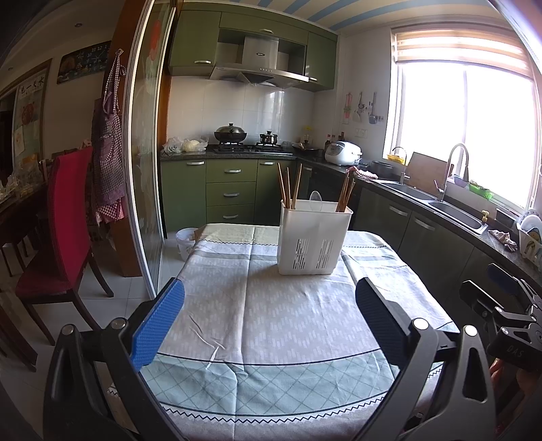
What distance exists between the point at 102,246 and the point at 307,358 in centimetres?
208.9

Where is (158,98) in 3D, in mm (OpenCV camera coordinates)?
(-839, -933, 1211)

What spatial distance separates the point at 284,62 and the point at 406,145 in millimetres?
1657

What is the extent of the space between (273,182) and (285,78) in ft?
3.522

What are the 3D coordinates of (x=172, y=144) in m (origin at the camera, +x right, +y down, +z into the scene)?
(-0.894, -0.720, 1.678)

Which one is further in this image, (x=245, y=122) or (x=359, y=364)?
(x=245, y=122)

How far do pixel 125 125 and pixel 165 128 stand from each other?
4.374 ft

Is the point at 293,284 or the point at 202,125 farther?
the point at 202,125

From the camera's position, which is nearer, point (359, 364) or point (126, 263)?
point (359, 364)

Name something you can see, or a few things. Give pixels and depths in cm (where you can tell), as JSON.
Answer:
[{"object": "red chair", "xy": [68, 217]}, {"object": "clear spoon", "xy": [314, 196]}, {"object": "sink counter", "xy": [454, 214]}, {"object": "white slotted utensil holder", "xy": [313, 236], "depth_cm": 40.9}, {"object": "glass sliding door", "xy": [146, 163]}, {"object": "table", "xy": [291, 326], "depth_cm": 32.2}]

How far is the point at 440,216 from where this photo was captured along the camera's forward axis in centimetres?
73.0

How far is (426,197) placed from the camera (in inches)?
43.12

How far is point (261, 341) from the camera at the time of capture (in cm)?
29.0

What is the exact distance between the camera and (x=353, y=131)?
6.138 feet

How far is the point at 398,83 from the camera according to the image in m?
1.324

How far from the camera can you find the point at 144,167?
3.412ft

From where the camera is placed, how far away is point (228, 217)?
6.456 feet

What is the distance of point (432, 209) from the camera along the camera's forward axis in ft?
2.636
